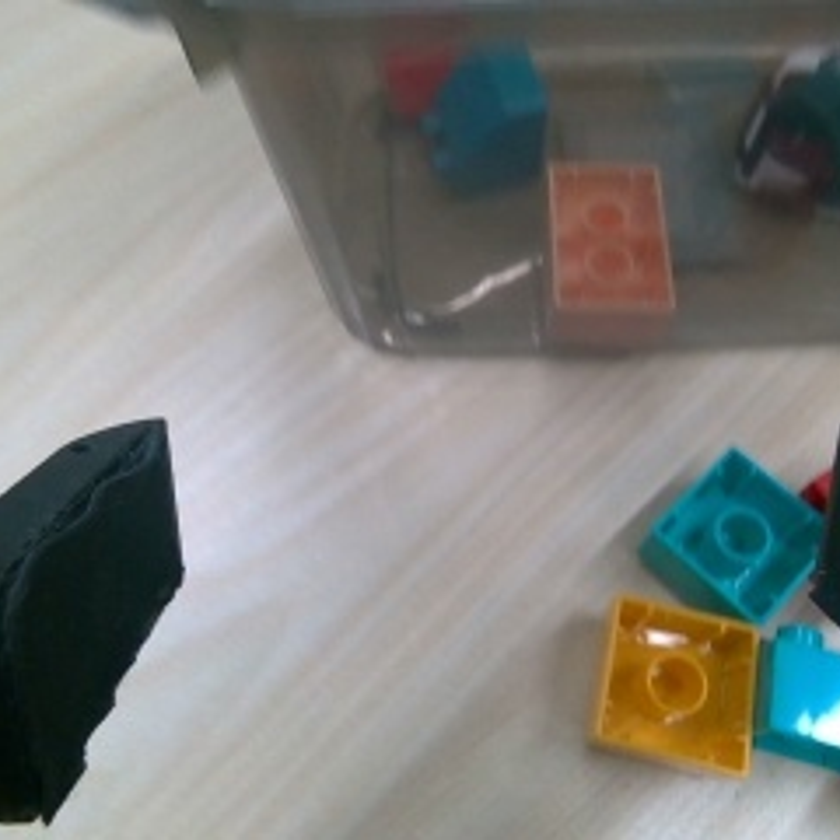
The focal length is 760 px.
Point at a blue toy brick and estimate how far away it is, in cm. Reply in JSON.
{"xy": [733, 540], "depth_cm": 18.5}
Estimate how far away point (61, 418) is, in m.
0.22
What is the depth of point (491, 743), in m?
0.18
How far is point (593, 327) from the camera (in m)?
0.21
